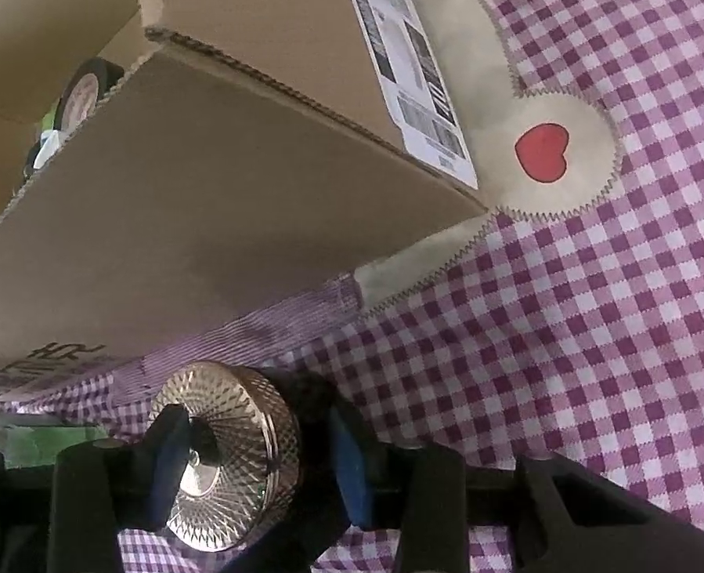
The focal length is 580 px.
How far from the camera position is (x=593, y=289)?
143 millimetres

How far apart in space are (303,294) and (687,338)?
0.414 ft

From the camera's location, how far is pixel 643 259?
0.136 metres

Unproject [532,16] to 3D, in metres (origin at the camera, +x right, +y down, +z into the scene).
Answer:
(0.058, -0.082, 0.161)

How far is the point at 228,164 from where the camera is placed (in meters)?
0.110

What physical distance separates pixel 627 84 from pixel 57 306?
0.592 feet

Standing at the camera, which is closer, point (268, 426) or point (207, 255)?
point (268, 426)

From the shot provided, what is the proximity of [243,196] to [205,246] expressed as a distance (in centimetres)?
2.7

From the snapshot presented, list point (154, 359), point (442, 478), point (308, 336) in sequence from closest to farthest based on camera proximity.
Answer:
point (442, 478)
point (308, 336)
point (154, 359)

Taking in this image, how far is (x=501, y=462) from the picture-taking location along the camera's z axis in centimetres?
15.1

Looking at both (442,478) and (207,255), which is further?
(207,255)

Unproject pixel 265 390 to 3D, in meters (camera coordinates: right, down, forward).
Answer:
(-0.020, 0.025, 0.136)

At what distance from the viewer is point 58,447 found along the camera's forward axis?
0.791 ft

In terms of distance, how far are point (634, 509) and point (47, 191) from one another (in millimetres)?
115

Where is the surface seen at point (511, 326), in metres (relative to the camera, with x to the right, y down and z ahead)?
(0.044, 0.011, 0.156)

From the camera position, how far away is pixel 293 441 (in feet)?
0.434

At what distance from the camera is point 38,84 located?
33.3cm

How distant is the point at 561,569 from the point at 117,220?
0.108 m

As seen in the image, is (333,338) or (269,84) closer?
(269,84)

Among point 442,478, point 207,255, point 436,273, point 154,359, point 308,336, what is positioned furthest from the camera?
point 154,359

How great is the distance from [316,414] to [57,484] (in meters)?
0.072

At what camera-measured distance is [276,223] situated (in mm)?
141

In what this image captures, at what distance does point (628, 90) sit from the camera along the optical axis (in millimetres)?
141
